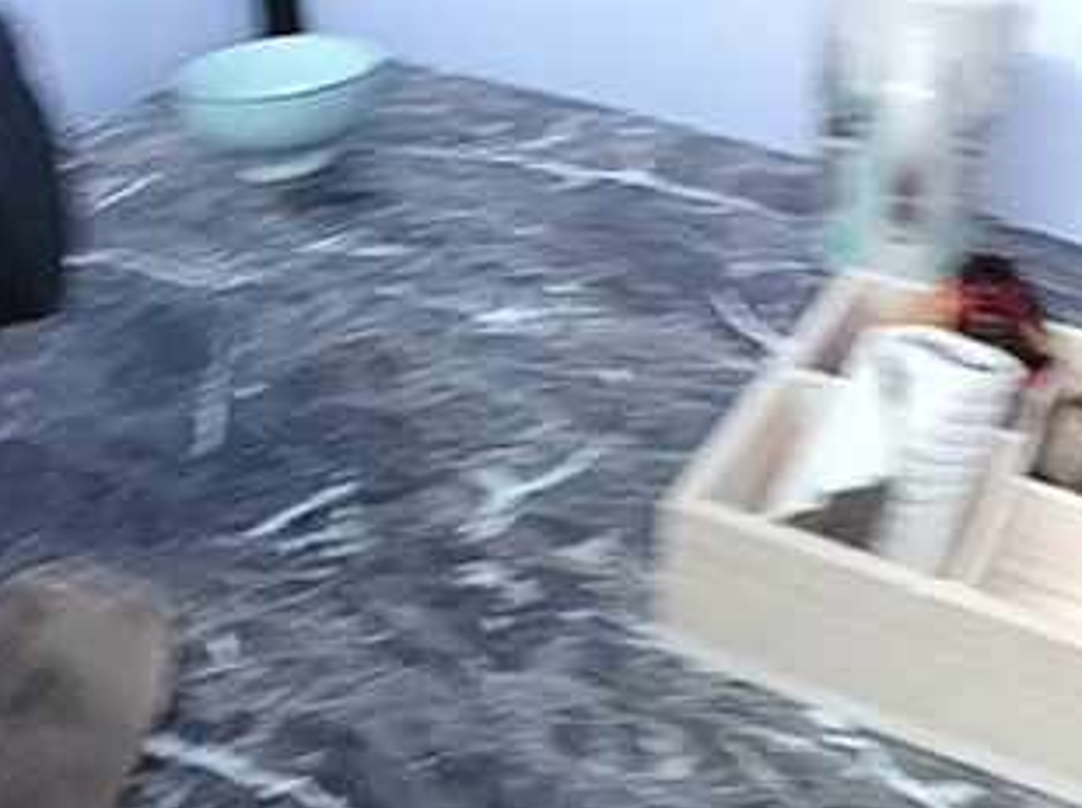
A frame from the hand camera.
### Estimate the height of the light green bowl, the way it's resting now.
2.3 inches.

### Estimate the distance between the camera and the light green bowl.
22.6 inches.

